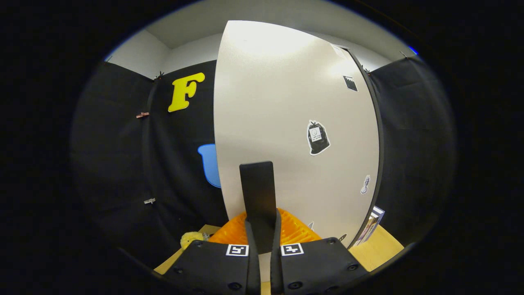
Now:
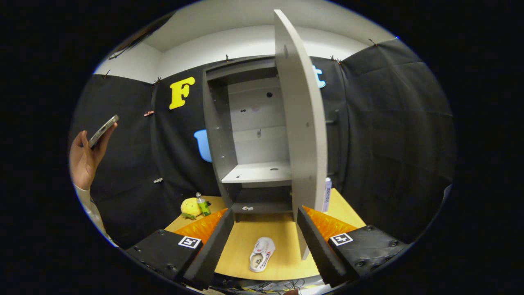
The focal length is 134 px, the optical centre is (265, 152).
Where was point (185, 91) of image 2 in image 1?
[190, 90]
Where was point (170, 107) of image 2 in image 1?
[169, 109]
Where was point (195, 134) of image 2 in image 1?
[200, 149]
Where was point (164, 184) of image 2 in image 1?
[157, 206]
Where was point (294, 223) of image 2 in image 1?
hidden
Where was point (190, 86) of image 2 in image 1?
[197, 83]
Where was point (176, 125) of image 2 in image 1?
[175, 134]
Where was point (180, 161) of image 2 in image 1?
[178, 181]
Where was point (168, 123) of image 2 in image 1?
[165, 130]
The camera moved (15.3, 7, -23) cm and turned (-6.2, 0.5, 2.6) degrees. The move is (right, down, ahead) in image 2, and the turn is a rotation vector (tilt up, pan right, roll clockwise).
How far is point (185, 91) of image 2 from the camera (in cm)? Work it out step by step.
Same point in image 1: (190, 90)
Lens distortion: too large to triangulate
Depth ~ 85.3 cm
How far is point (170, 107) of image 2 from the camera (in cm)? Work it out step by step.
Same point in image 1: (169, 109)
Lens distortion: too large to triangulate
Depth ~ 86.4 cm
